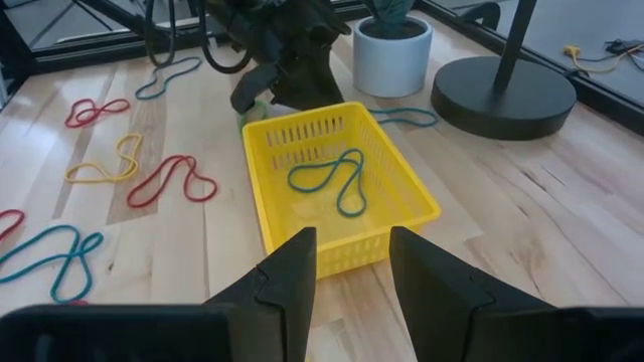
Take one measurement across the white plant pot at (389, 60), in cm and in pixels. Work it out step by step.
Physical span ≈ 9.2 cm
Edges: (353, 56), (428, 56)
Span in pixels = 428 - 353 = 75 px
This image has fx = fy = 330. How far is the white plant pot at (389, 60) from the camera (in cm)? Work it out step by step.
Depth = focal length · physical span / span in pixels = 330 · 9.2 / 75 = 40.5 cm
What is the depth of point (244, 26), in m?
0.34
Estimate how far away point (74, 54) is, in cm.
55.9
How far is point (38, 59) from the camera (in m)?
0.55
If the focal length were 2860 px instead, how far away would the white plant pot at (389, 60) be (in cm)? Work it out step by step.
Depth = focal length · physical span / span in pixels = 2860 · 9.2 / 75 = 350.8 cm
